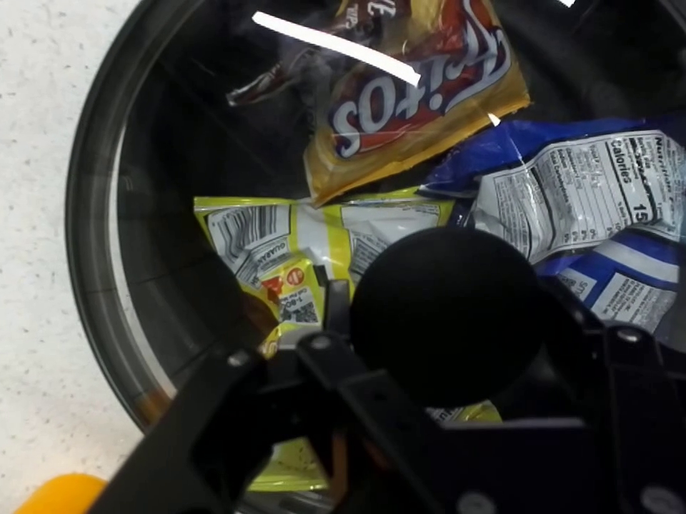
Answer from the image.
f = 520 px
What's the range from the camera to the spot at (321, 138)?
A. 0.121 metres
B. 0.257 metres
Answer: B.
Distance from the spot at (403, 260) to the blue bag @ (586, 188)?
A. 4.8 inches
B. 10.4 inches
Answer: A.
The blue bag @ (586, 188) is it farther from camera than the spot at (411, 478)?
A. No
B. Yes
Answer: B.
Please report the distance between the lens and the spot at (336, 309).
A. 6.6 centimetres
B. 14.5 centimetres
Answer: B.
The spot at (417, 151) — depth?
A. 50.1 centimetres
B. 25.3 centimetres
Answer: B.
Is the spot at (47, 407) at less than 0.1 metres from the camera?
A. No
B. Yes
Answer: A.
